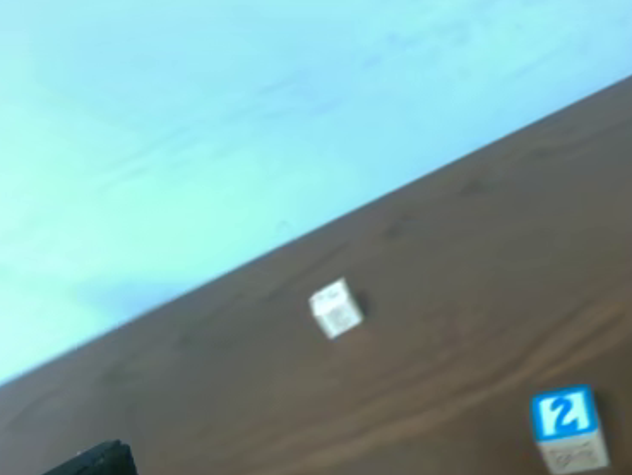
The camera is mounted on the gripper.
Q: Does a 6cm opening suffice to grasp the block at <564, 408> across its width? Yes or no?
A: Yes.
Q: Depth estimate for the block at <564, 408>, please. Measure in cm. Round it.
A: I'd estimate 28cm.
